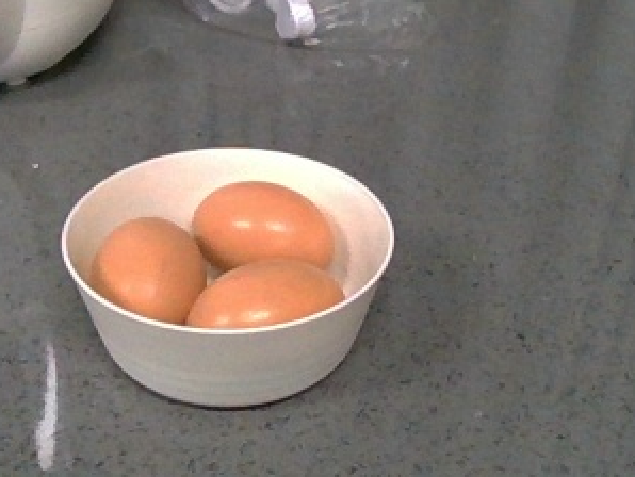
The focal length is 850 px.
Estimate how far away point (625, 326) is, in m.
0.327
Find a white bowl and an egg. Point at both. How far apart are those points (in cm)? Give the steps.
White bowl: at (194, 365), depth ≈ 26.9 cm
Egg: at (148, 269), depth ≈ 29.1 cm
Difference across the image ≈ 3.3 cm
Depth difference = 29.1 − 26.9 = 2.2 cm
Total distance = √(difference across the image² + depth difference²) = √(3.3² + 2.2²) = 4.0 cm
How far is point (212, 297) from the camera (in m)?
0.280
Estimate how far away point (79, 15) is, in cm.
52.1
